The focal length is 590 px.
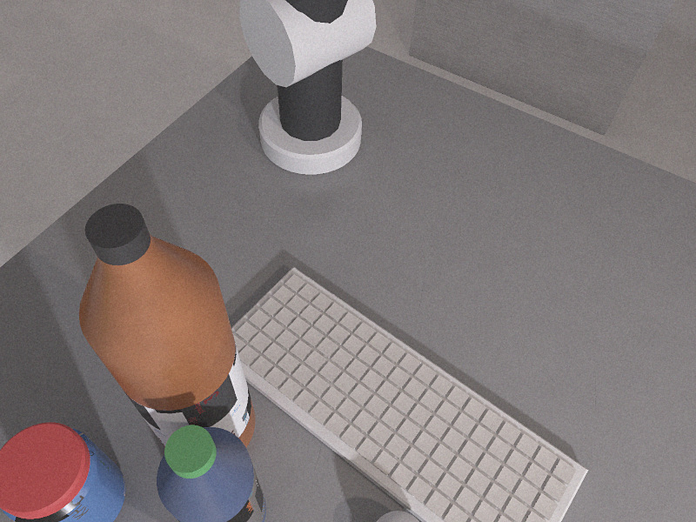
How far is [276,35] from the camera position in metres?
0.60

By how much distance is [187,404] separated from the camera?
41.4 cm

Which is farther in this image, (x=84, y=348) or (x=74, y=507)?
(x=84, y=348)

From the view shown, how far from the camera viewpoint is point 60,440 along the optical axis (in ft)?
1.48

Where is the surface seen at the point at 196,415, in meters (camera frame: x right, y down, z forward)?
(-0.112, 0.114, 0.434)

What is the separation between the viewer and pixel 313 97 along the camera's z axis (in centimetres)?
68.4

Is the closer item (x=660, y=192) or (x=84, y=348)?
(x=84, y=348)

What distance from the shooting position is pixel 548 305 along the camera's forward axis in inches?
25.81

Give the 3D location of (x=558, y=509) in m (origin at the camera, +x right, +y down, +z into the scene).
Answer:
(0.186, 0.219, 0.521)

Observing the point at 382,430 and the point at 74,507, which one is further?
the point at 382,430

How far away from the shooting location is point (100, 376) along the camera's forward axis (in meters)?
0.59

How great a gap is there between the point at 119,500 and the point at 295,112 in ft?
1.49

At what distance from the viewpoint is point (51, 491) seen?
429 millimetres

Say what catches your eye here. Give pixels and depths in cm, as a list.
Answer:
- bottle [209,478]: 38.4 cm
- keyboard [398,412]: 56.3 cm
- jar [58,477]: 43.5 cm

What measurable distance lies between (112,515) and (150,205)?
0.36 meters

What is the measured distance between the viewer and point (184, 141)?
0.78 meters

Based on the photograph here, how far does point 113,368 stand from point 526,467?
0.38 m

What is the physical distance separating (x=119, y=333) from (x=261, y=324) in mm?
274
